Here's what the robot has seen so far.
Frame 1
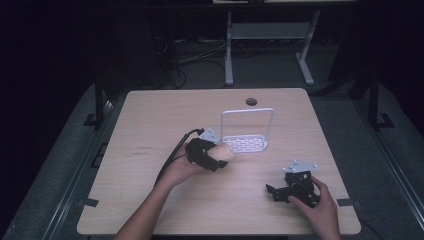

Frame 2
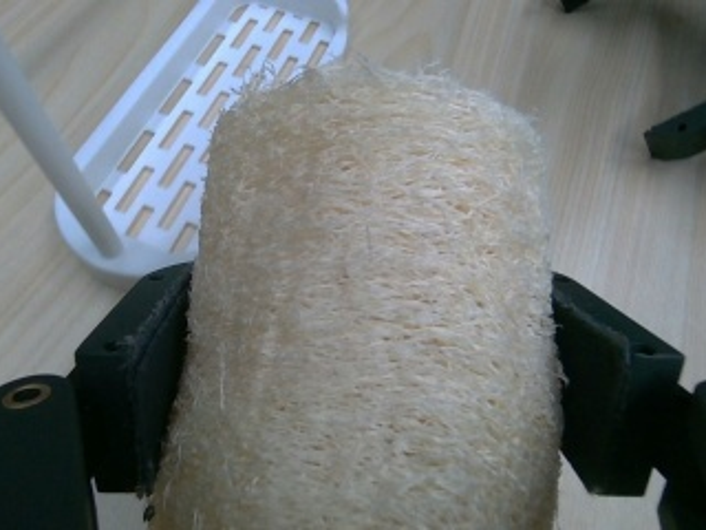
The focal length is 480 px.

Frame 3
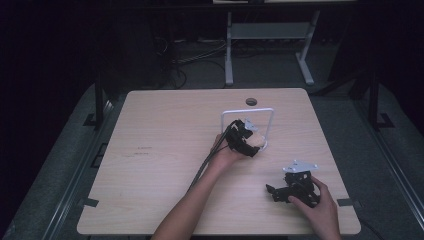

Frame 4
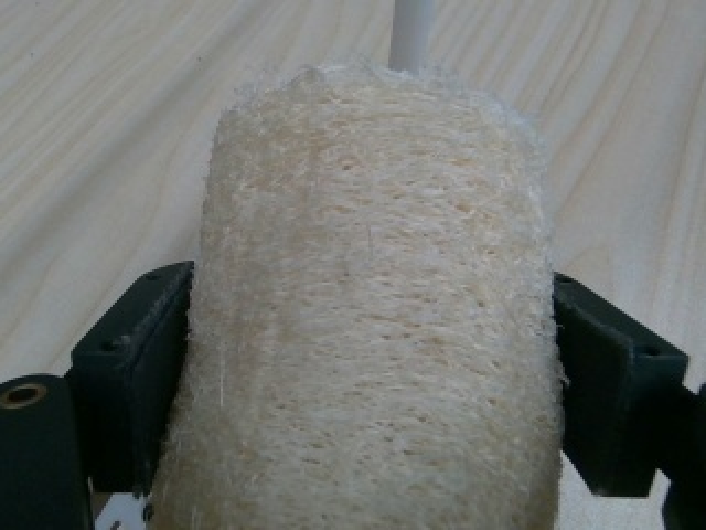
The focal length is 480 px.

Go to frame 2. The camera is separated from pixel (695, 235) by 204mm.
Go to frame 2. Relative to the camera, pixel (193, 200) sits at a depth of 176mm.
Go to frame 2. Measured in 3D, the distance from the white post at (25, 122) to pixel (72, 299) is 78mm.
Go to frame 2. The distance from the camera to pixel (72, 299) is 155mm.
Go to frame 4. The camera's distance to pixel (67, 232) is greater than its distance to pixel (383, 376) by 88mm.
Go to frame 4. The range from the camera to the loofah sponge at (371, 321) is 57mm.
